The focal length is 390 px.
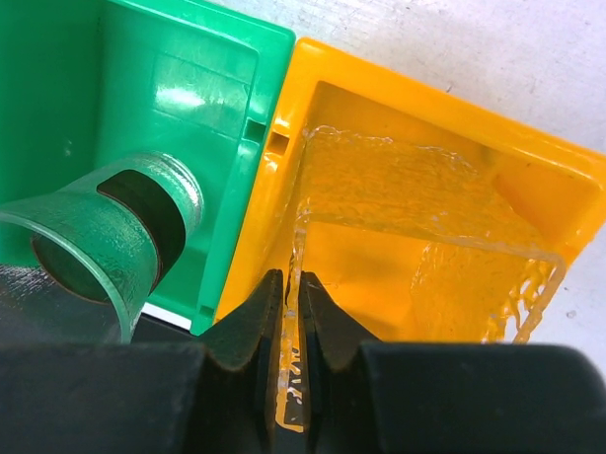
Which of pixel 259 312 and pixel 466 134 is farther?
pixel 466 134

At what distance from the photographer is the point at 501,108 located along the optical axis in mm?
195

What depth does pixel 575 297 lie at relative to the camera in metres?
0.23

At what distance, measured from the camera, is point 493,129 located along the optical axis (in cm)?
12.4

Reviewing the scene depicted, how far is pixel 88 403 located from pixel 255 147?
0.12m

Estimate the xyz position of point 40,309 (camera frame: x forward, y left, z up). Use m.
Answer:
(0.181, 0.125, -0.039)

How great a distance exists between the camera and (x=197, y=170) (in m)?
0.23

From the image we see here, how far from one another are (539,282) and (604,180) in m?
0.04

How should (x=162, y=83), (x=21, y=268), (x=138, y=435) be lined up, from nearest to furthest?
(x=138, y=435)
(x=21, y=268)
(x=162, y=83)

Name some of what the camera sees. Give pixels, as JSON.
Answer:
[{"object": "clear bumpy sheet", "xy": [378, 183]}]

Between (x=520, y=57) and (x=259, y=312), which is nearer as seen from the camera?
(x=259, y=312)

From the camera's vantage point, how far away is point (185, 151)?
228mm

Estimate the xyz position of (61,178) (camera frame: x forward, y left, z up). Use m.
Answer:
(0.211, 0.133, 0.027)

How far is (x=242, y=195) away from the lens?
0.495 feet

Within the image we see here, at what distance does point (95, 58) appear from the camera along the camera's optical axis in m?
0.20

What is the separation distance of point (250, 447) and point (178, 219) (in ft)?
0.48

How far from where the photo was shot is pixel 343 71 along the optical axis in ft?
0.40

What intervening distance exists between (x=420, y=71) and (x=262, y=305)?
150mm
